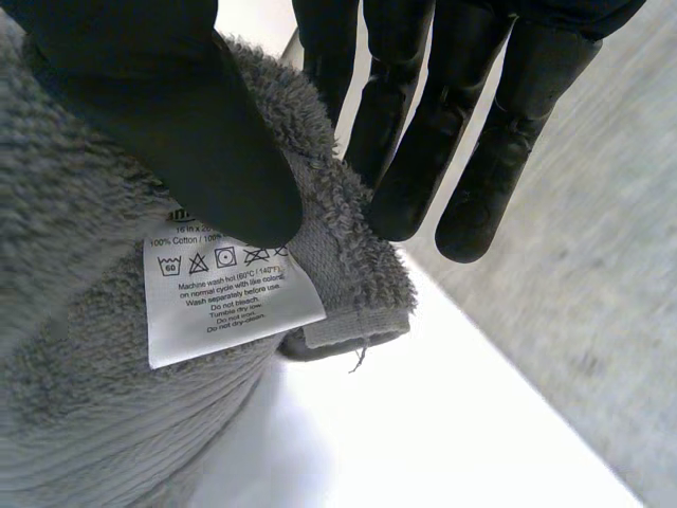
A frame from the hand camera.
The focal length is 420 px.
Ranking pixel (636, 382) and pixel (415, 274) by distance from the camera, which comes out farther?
Pixel (415, 274)
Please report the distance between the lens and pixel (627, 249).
Roughly 478 mm
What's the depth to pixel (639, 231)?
Roughly 472 mm
